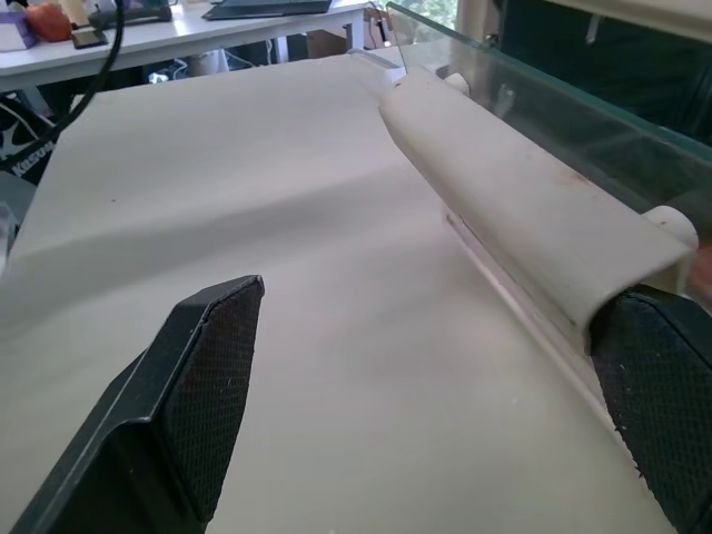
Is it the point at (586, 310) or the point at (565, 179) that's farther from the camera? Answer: The point at (565, 179) is the farther one.
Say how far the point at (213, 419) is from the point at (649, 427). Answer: Somewhere around 7.3 cm.
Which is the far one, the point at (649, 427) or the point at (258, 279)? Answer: The point at (258, 279) is farther.
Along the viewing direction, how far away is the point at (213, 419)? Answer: I'd say 7.2 cm.
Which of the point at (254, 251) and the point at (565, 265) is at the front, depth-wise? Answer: The point at (565, 265), it seems.
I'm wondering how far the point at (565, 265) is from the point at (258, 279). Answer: roughly 6.9 cm
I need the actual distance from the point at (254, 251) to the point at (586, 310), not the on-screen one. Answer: Approximately 29.8 cm.
